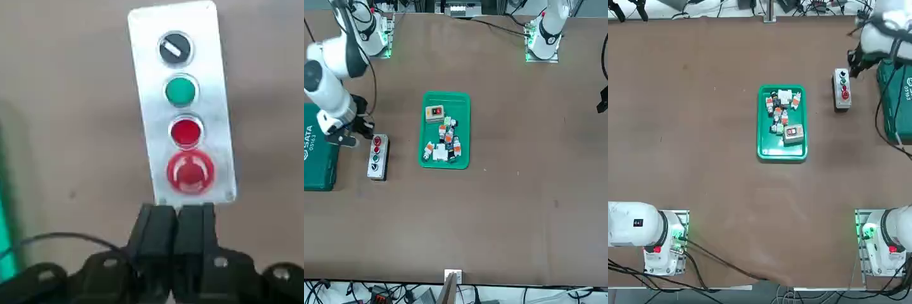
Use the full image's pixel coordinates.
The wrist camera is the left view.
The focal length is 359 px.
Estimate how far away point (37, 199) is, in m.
0.39
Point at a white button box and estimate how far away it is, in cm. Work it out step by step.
Pixel: (180, 102)
Edge pixels: (141, 110), (227, 99)
Span in pixels = sqrt((227 - 141)^2 + (110 - 99)^2) = 87 px
Actual span ≈ 7.0 cm
Depth = focal length * actual span / span in pixels = 359 * 7.0 / 87 = 28.9 cm
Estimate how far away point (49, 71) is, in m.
0.36
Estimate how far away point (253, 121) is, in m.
0.36
